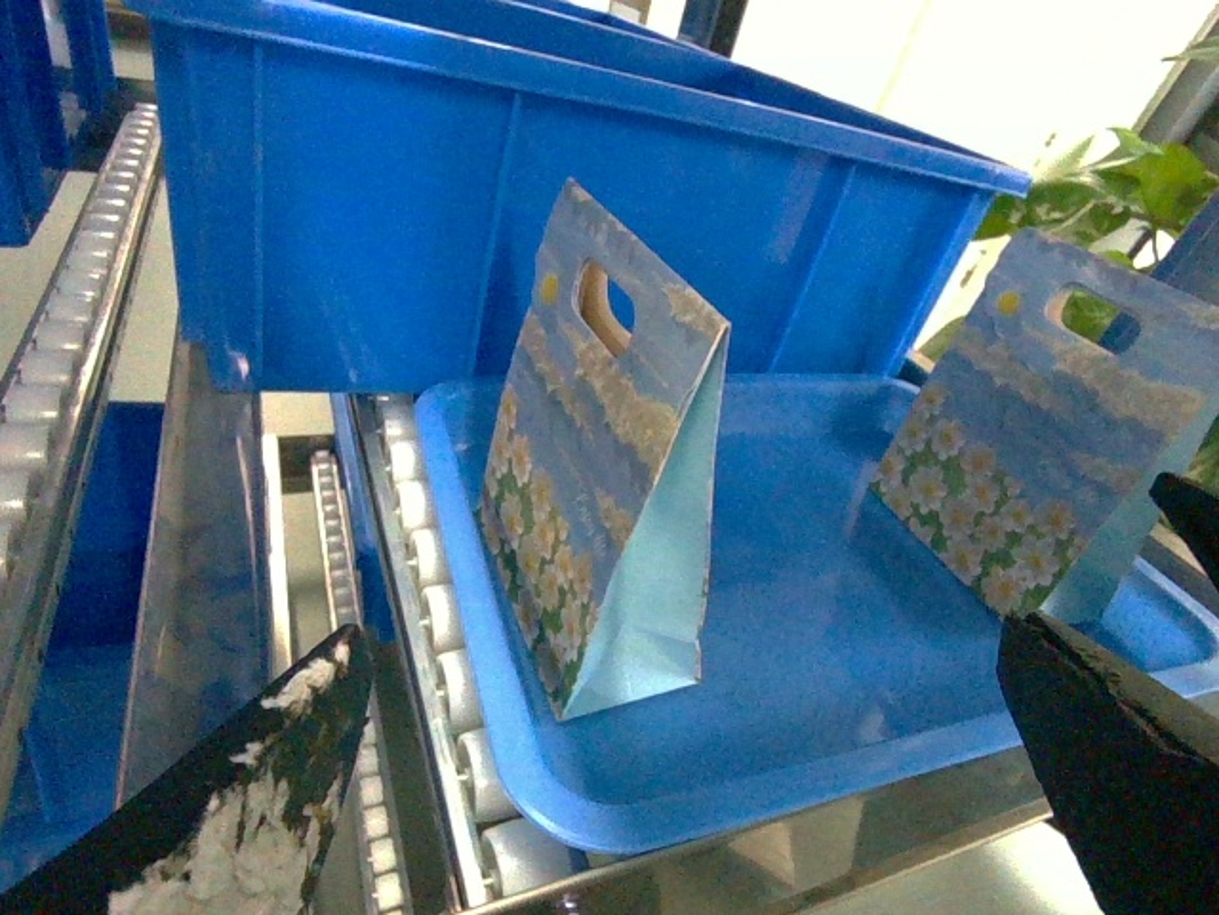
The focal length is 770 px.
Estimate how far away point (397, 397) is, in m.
0.399
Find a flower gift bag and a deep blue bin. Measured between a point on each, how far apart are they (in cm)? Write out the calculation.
Flower gift bag: at (574, 479), depth ≈ 26.5 cm
Deep blue bin: at (479, 212), depth ≈ 35.5 cm
Difference across the image ≈ 13.4 cm
Depth difference = 35.5 - 26.5 = 9.0 cm
Straight-line distance = sqrt(difference across the image^2 + depth difference^2) = sqrt(13.4^2 + 9.0^2) = 16.1 cm
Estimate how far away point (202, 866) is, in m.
0.066
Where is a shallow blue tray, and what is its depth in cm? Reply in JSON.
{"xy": [839, 765], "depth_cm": 24.2}
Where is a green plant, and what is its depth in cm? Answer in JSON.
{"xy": [1124, 182], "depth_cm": 106.8}
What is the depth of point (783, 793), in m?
0.230
